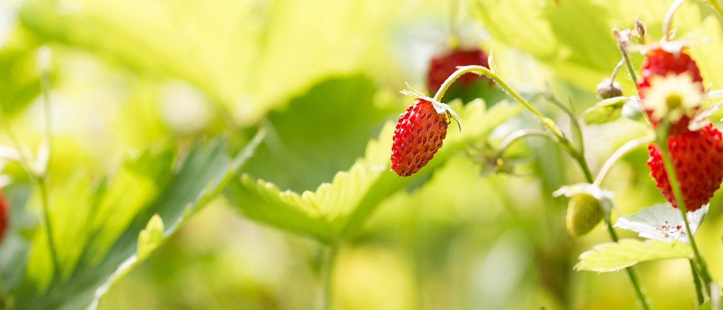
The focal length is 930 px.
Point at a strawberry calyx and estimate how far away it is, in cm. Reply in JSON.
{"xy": [434, 104], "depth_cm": 18.0}
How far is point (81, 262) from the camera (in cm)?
25.2
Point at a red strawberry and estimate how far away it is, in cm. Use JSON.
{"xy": [664, 68], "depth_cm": 16.3}
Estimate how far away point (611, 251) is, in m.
0.177
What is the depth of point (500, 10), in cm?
22.5
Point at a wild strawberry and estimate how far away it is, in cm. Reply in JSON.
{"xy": [418, 134], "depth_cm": 18.0}
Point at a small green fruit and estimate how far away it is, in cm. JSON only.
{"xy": [583, 214], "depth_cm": 17.8}
